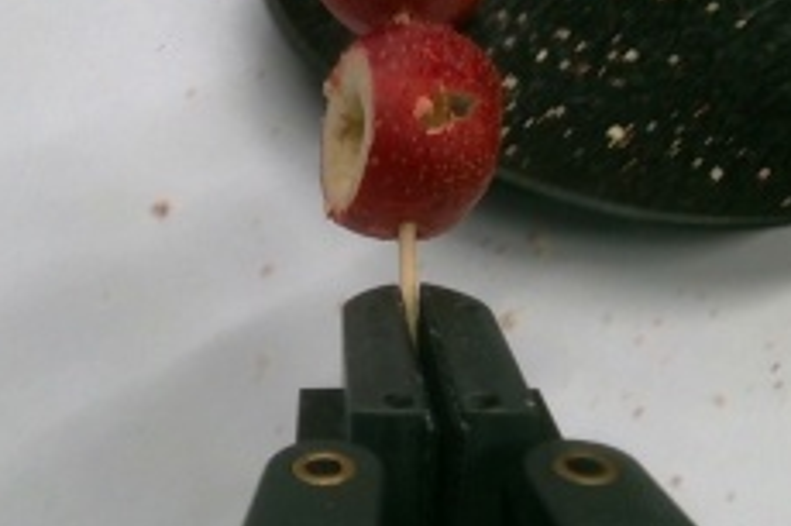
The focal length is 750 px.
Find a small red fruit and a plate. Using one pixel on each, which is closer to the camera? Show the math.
Small red fruit: at (410, 91), depth ≈ 8.4 cm
Plate: at (710, 91), depth ≈ 23.6 cm
Comparison: 8.4 < 23.6
Closer to the camera: small red fruit
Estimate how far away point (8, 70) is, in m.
0.21
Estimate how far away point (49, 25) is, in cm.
22.9
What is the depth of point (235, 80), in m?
0.22
